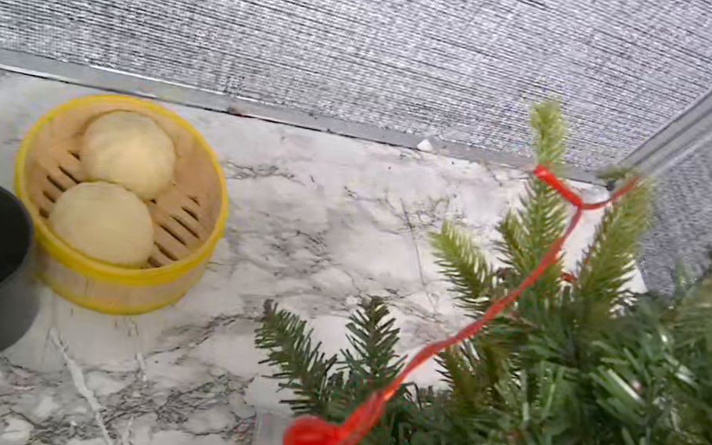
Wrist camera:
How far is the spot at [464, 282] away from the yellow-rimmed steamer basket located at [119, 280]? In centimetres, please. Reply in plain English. Approximately 24.5 centimetres.
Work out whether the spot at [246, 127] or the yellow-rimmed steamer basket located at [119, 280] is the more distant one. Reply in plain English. The more distant is the spot at [246, 127].
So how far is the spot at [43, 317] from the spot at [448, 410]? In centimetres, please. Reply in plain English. Estimated: 31.0 centimetres.
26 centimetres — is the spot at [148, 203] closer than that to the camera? no
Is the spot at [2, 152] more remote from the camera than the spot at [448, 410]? yes
